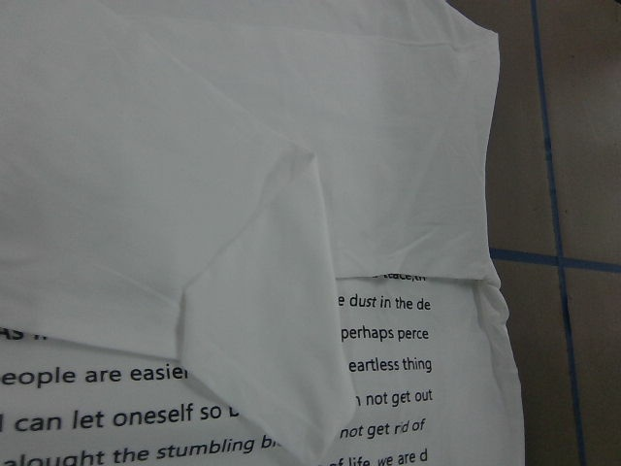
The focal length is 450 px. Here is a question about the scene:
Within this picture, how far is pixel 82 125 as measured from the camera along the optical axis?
9.75 inches

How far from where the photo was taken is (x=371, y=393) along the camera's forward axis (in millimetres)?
316

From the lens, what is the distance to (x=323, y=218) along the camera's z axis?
0.320 m

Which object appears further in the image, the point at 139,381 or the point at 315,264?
the point at 315,264

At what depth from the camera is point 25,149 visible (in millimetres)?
231

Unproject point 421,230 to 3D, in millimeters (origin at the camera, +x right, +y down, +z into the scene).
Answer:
(90, -4, 367)

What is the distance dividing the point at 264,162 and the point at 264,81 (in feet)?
0.197

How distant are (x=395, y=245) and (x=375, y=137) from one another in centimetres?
8.7

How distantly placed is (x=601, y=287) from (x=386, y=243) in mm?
308

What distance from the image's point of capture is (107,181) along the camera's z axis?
250mm

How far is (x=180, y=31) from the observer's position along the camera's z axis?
28.9cm

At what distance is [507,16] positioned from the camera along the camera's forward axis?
0.492 metres

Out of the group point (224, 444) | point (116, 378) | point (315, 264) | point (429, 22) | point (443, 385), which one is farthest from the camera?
point (429, 22)

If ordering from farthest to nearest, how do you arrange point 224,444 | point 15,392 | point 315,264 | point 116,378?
point 315,264, point 224,444, point 116,378, point 15,392

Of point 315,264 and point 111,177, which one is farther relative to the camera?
point 315,264

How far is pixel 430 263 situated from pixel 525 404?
16.3cm

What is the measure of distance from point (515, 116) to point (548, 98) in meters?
0.074

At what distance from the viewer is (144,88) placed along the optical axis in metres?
0.269

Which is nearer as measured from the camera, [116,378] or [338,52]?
[116,378]

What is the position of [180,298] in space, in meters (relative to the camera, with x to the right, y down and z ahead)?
(-0.075, 0.036, 0.259)

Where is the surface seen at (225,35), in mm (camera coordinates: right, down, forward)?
(-58, -136, 305)

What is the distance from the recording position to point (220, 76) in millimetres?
298

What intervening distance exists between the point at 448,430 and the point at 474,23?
383 mm
